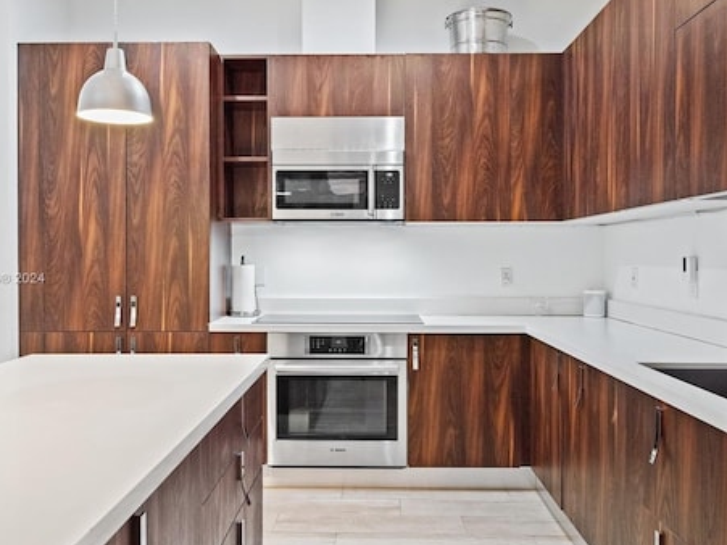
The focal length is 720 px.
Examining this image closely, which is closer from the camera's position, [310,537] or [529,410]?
[310,537]

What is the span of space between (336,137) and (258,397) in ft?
6.08

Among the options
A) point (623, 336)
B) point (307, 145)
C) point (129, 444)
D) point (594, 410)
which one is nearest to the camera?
point (129, 444)

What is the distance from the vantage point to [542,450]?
347 cm

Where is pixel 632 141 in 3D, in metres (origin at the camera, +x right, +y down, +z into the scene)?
(1.02, -0.50, 2.73)

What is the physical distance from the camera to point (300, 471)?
3.74 metres

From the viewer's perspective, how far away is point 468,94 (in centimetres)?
392

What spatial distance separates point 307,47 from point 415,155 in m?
0.90

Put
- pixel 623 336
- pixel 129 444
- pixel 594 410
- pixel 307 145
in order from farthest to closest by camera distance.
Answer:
pixel 307 145 > pixel 623 336 > pixel 594 410 > pixel 129 444

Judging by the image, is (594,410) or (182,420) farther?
(594,410)

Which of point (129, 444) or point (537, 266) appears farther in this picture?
point (537, 266)

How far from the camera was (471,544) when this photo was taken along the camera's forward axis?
301cm

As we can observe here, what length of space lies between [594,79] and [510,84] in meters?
0.69

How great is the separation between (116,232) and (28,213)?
481 mm

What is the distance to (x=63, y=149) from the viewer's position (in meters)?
3.73

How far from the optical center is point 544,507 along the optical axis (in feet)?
11.4

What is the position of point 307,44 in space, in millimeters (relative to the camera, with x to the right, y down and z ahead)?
(-322, -1300, 4104)

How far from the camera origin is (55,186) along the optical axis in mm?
3733

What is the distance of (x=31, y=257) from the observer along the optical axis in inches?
147

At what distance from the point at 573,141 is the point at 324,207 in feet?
4.40

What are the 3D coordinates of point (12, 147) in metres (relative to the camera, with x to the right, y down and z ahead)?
(-1.84, -0.65, 3.74)

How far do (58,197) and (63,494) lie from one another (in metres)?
3.03

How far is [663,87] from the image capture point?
240 centimetres
